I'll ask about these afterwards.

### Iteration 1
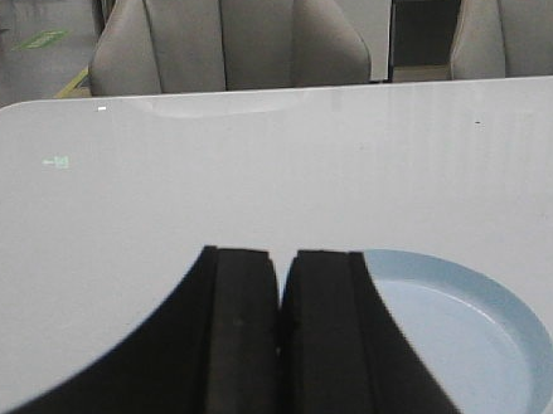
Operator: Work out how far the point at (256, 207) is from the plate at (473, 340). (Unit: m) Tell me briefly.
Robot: Just about 0.235 m.
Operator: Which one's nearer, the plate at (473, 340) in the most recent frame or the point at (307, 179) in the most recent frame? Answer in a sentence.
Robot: That would be the plate at (473, 340) in the most recent frame.
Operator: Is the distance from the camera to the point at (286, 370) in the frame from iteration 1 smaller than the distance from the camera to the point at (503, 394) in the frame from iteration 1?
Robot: Yep

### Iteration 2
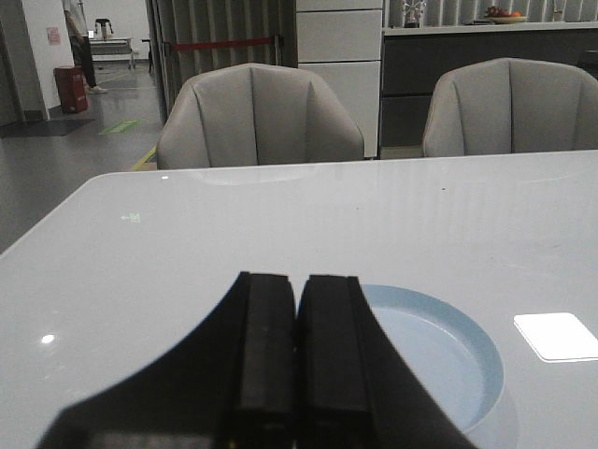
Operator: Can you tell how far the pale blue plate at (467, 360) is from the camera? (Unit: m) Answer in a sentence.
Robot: It's roughly 0.373 m from the lens.
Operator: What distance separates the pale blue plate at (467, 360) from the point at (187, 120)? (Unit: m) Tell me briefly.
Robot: Just about 0.847 m.
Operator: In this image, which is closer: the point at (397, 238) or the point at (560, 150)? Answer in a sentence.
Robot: Pretty sure it's the point at (397, 238).
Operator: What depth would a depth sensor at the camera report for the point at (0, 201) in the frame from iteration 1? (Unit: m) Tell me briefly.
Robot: 0.589 m or so.
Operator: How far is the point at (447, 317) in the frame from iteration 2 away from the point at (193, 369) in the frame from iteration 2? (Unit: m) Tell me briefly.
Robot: roughly 0.377 m
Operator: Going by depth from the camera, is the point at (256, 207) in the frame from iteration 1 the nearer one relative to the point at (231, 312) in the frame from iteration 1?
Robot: Nope
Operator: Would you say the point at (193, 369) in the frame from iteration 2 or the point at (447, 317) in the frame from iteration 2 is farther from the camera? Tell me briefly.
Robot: the point at (447, 317) in the frame from iteration 2
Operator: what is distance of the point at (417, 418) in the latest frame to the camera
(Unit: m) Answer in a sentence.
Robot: It's roughly 0.069 m from the lens.
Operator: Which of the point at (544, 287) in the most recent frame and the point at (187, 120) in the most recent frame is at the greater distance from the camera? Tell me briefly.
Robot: The point at (187, 120) in the most recent frame.
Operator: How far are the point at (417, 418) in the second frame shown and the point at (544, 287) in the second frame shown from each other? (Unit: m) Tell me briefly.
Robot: About 0.463 m.
